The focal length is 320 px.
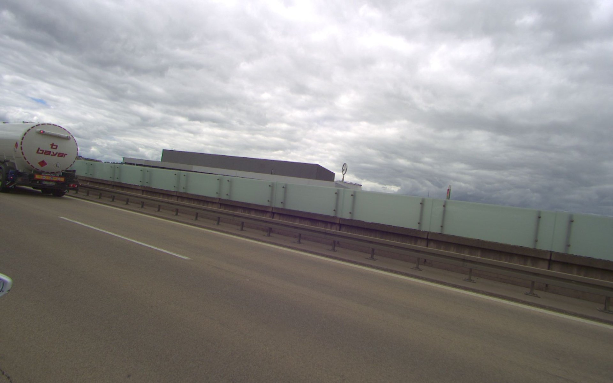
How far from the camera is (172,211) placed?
52.2ft

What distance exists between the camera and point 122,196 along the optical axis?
1593 cm

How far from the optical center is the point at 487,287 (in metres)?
7.67

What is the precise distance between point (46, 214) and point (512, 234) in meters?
13.9

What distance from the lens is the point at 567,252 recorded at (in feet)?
26.2

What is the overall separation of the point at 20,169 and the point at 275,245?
13.7m

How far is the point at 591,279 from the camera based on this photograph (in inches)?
303

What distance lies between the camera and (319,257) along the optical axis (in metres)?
9.03

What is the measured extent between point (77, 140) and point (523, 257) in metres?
18.6

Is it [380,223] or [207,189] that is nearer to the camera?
[380,223]

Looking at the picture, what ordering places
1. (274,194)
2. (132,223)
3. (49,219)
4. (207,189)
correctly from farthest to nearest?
(207,189) > (274,194) > (132,223) > (49,219)

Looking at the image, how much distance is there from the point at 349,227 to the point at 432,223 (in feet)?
8.89

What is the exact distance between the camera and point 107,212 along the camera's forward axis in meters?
12.6

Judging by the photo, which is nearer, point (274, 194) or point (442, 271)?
point (442, 271)

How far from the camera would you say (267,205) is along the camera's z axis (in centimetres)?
1311

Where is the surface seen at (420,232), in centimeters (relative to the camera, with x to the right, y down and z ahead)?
(345, 97, 970)

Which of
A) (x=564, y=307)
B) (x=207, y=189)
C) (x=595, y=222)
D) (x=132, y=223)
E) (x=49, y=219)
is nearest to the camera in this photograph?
(x=564, y=307)

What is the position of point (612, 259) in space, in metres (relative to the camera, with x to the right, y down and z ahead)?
(7.27, 1.36, 7.51)

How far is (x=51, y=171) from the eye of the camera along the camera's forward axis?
14397 millimetres

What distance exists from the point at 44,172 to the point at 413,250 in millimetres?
16038

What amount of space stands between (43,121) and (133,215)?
20.5ft

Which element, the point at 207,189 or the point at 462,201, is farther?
the point at 207,189

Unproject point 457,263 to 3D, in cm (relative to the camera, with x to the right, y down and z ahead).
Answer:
(381, 156, 801)
